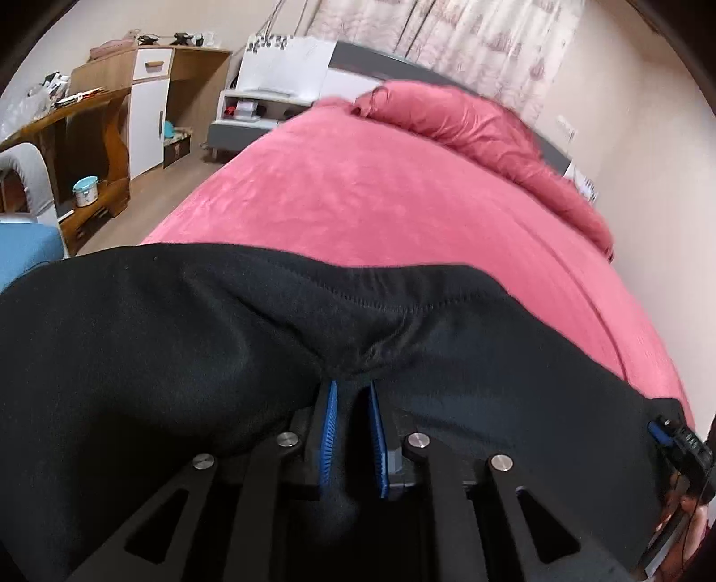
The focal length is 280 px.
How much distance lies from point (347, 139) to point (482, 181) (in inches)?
16.42

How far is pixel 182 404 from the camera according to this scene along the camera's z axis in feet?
0.257

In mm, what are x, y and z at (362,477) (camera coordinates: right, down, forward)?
(4, 65, 92)

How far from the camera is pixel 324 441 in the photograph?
71mm

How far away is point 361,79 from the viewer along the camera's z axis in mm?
1175

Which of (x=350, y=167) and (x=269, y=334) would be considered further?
(x=350, y=167)

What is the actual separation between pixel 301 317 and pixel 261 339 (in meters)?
0.021

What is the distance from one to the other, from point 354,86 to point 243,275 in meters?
1.691

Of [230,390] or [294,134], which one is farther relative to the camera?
[294,134]

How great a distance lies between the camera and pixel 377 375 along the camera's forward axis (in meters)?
0.122

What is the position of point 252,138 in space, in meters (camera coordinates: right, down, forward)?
(-0.521, -0.897, 1.154)

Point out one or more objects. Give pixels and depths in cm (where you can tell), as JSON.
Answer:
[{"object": "pink sheet", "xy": [403, 202]}, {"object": "black pants", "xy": [188, 358], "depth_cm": 8.9}]

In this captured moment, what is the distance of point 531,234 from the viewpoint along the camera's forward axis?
0.487 m

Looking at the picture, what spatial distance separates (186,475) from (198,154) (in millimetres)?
1905

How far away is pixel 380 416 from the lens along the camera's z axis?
3.24 inches

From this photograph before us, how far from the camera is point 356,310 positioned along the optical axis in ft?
0.435

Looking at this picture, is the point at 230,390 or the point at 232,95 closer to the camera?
the point at 230,390

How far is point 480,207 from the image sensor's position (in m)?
0.455
